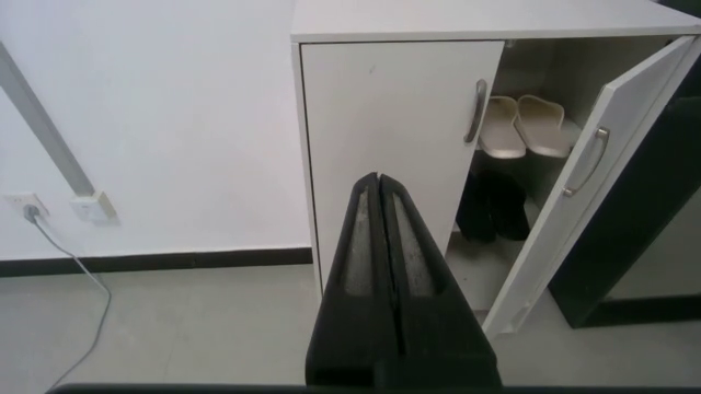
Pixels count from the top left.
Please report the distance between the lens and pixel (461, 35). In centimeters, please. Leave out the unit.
42.1
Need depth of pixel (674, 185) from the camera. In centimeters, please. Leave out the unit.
66.6
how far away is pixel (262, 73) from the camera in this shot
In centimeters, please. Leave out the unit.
73.6
